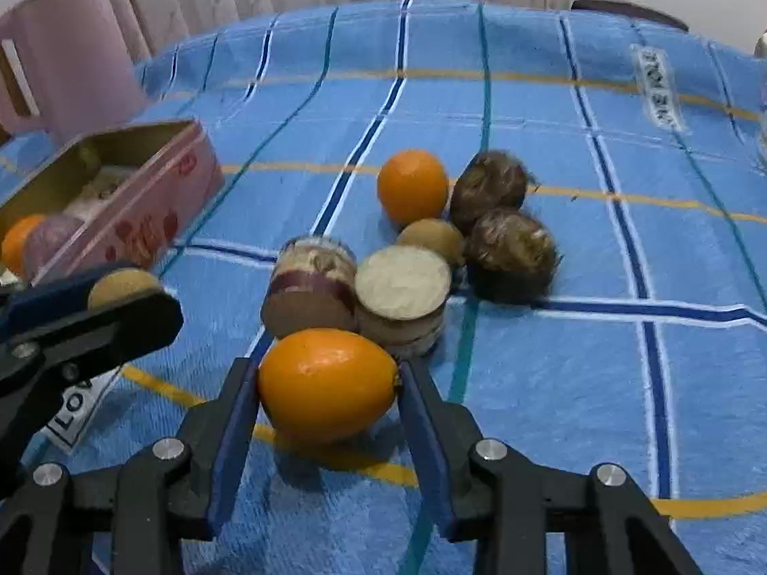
**Question:** Compared to 0.6 inches, is the oval orange fruit at (328, 385) wider?
(A) Yes (B) No
**Answer:** (A)

**Question:** Q: distance between the pink jug at (60, 56) and the oval orange fruit at (328, 385)?
(A) 19.5 inches (B) 11.8 inches
**Answer:** (A)

